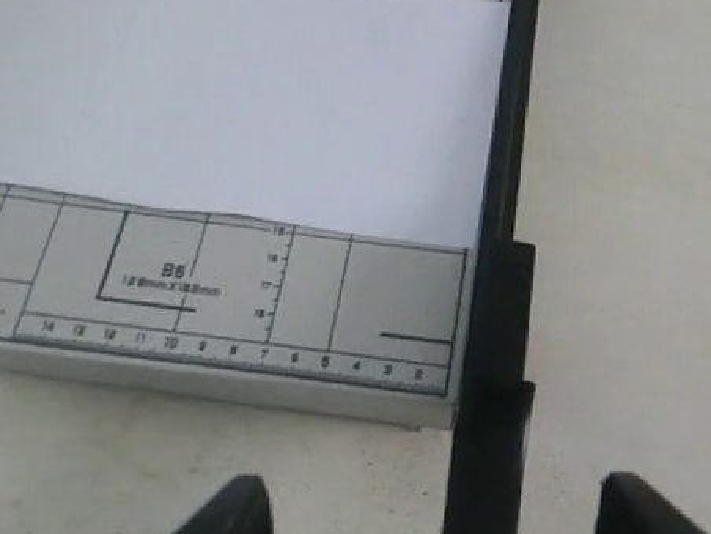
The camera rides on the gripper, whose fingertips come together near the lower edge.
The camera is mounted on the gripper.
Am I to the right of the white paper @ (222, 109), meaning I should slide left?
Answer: Yes
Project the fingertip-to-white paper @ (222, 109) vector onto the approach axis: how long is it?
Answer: Around 0.192 m
